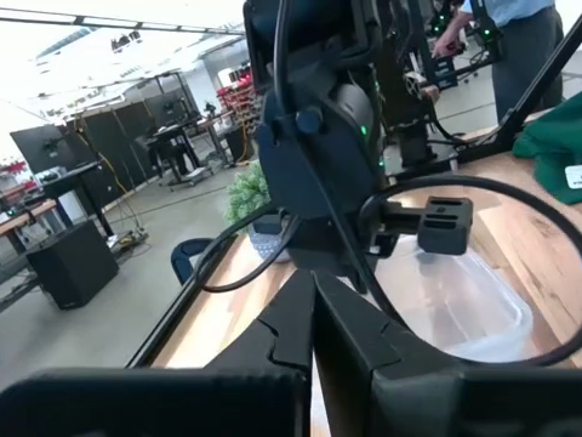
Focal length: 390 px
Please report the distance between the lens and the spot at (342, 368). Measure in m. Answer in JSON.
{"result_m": 0.074}
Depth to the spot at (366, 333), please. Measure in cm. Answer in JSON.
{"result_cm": 7.0}
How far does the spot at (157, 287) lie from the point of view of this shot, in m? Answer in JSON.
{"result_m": 3.241}
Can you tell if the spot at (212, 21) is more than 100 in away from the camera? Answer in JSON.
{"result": true}
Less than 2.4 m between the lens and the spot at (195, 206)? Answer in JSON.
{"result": false}
